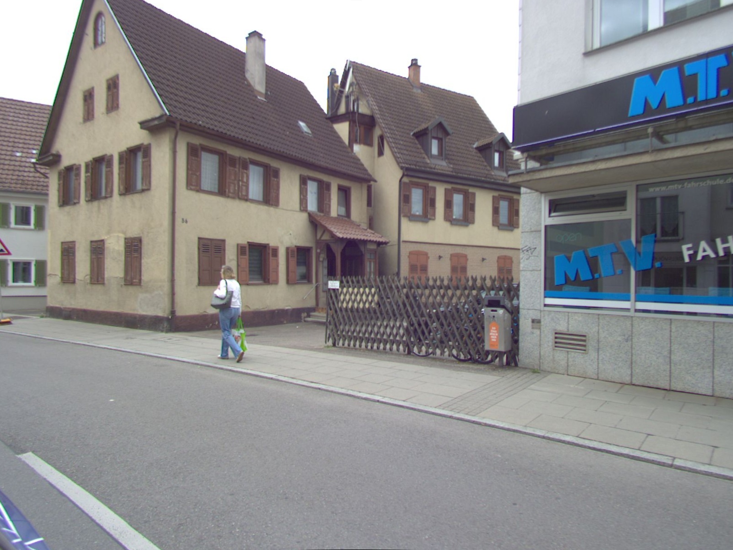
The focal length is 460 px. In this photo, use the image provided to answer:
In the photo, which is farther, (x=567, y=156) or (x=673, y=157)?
(x=567, y=156)

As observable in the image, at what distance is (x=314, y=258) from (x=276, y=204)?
2.77 meters

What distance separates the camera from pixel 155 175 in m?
13.1

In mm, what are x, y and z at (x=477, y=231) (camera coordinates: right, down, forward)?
(5311, -2036, 21928)

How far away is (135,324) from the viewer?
13419 mm

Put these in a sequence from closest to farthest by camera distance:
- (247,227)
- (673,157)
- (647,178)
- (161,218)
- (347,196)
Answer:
(673,157) → (647,178) → (161,218) → (247,227) → (347,196)

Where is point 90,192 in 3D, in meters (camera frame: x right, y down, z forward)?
(-9.32, -2.72, 15.24)

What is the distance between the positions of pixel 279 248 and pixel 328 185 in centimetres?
372

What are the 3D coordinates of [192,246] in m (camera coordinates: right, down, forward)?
(-5.12, -0.82, 13.36)

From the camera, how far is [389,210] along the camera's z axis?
20389 mm

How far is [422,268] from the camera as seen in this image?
20101 millimetres

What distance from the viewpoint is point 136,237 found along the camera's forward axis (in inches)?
536

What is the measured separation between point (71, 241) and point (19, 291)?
7226mm

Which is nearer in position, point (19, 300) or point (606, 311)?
point (606, 311)

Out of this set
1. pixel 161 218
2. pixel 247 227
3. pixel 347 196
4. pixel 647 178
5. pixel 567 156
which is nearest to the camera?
pixel 647 178

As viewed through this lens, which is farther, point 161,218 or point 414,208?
point 414,208

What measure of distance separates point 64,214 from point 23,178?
7.34m

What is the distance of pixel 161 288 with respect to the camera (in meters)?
12.7

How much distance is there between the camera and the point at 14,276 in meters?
20.5

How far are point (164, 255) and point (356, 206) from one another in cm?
928

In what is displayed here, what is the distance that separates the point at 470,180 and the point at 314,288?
29.5 ft

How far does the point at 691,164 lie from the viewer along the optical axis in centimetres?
579

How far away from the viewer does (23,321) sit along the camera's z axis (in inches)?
645
